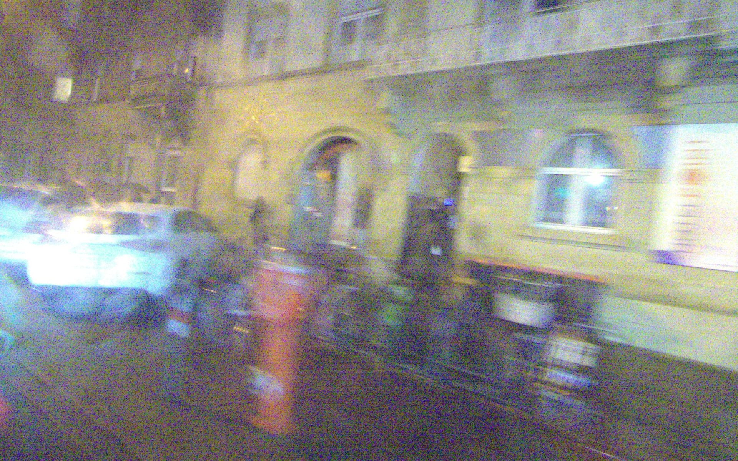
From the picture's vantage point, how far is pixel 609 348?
6535 millimetres

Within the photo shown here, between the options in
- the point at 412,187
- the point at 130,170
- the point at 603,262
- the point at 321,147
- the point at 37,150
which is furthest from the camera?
the point at 37,150

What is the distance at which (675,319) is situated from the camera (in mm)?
6109

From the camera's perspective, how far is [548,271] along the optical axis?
6.58 metres

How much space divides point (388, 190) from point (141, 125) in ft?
35.8

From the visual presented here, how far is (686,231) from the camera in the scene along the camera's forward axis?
6103 mm

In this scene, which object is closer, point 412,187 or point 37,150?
point 412,187

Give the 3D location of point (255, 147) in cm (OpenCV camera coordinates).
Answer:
(-365, -287, 1206)

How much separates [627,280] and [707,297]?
1042 mm

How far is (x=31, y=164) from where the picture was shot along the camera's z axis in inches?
887

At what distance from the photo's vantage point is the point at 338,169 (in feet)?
40.8

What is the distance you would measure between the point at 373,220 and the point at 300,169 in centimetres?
288

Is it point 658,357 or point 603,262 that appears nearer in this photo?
point 658,357

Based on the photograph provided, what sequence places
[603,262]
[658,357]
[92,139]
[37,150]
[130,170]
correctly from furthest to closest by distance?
[37,150], [92,139], [130,170], [603,262], [658,357]

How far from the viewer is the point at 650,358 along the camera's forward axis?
19.8 feet

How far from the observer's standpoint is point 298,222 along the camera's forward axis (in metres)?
11.1

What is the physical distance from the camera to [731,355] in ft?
18.8

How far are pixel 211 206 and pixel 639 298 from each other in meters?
11.9

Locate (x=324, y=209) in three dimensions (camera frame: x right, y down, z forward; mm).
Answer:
(-1462, -957, 12050)

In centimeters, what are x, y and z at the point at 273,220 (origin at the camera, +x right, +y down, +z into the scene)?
(-247, -50, 962)

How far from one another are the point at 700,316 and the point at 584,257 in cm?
180

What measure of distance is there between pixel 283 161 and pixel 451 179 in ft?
16.1

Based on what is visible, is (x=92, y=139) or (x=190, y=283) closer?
(x=190, y=283)
